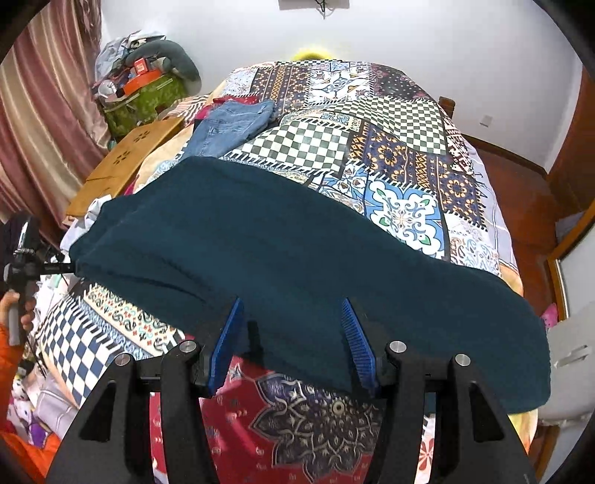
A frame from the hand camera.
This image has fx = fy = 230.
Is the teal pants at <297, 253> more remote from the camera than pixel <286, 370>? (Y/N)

Y

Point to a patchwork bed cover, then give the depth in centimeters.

<402, 156>, 36.2 centimeters

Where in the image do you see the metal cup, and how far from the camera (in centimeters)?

not in view

